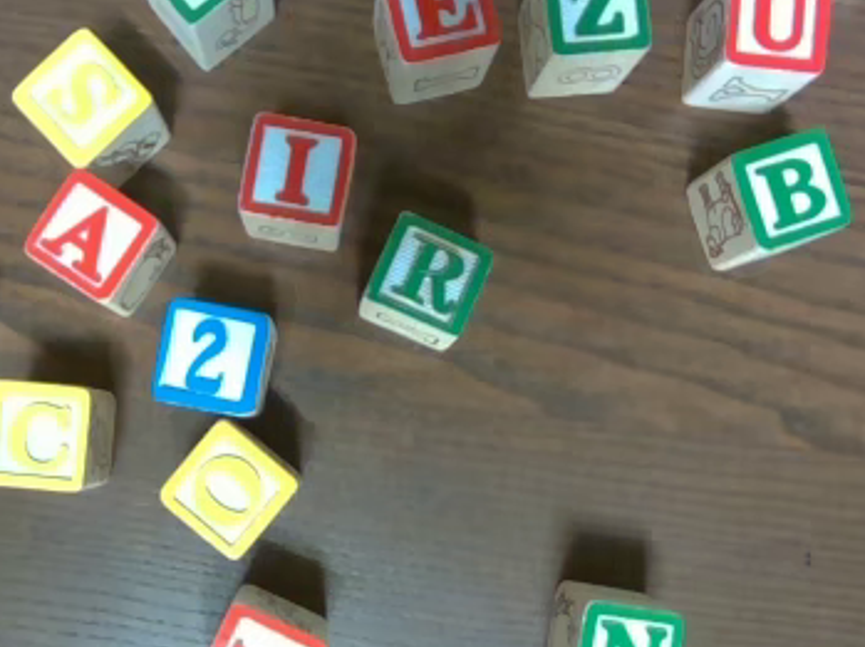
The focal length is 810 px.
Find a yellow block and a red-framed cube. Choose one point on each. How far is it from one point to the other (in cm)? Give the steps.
Yellow block: pixel (83, 97), depth ~ 22.9 cm
Red-framed cube: pixel (100, 244), depth ~ 22.8 cm
Difference in the image plane ~ 4.2 cm
Depth difference = 22.9 - 22.8 = 0.1 cm
Distance = sqrt(difference in the image plane**2 + depth difference**2) = sqrt(4.2**2 + 0.1**2) = 4.2 cm
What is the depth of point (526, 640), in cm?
26.1
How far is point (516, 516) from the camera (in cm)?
26.1
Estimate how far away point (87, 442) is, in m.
0.231
